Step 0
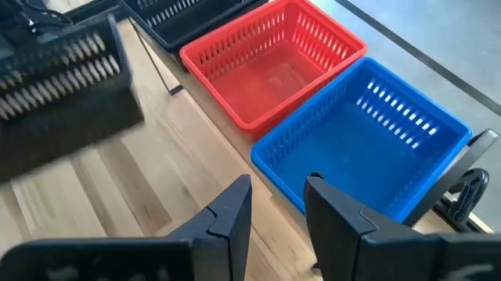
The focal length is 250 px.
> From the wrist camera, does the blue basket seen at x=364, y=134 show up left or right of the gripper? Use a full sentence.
From the hand's current position, the blue basket seen at x=364, y=134 is to the right.
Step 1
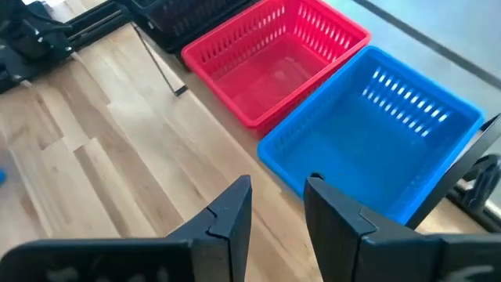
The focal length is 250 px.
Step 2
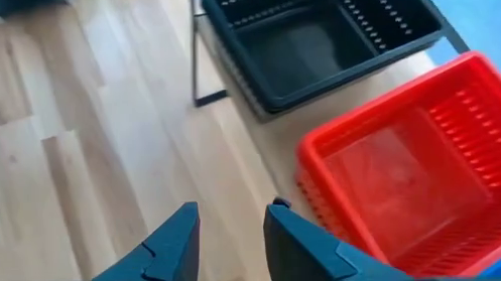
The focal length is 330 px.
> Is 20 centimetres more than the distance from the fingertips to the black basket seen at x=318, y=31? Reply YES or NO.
NO
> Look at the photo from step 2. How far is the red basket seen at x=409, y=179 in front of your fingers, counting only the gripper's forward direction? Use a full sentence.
Depth-wise, along the approach, the red basket seen at x=409, y=179 lies in front of the fingers by 15.0 centimetres.
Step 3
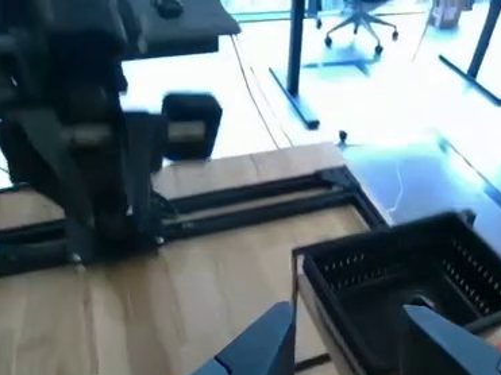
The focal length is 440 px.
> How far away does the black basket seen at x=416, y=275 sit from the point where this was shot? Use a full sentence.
The distance from the camera to the black basket seen at x=416, y=275 is 42.2 centimetres.
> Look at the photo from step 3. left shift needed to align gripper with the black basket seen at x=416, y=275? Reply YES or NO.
NO
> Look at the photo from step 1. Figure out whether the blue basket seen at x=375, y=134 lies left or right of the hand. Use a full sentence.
Relative to the gripper, the blue basket seen at x=375, y=134 is on the right.
